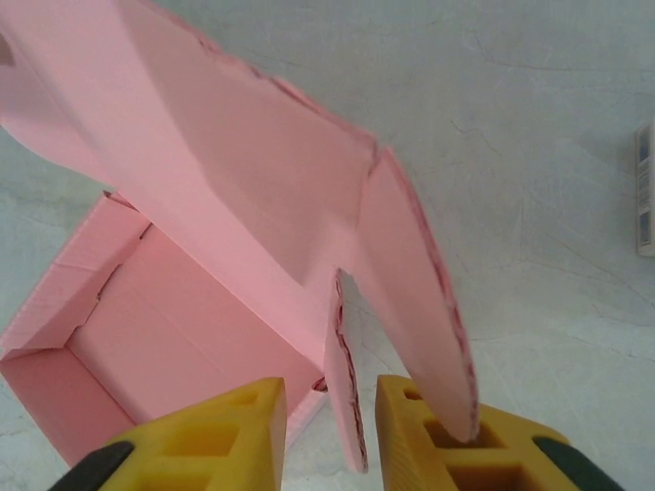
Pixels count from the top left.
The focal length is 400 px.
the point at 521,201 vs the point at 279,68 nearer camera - the point at 521,201
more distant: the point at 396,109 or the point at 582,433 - the point at 396,109
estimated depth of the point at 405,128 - 21.5 cm
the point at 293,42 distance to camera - 24.0 cm
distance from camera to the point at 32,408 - 21.0 cm
